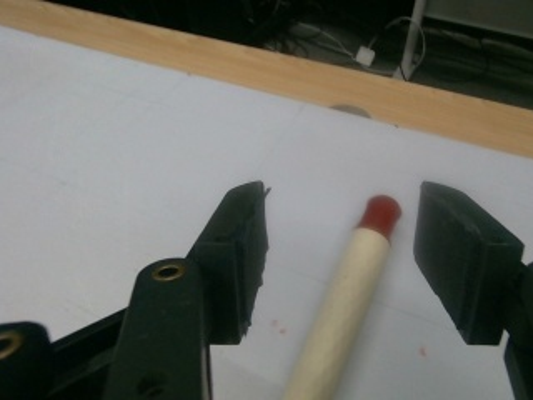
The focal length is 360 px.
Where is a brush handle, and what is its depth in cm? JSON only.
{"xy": [313, 379], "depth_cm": 15.5}
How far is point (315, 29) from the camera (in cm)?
182.8
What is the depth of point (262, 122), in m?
0.295
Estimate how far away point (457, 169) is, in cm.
26.2
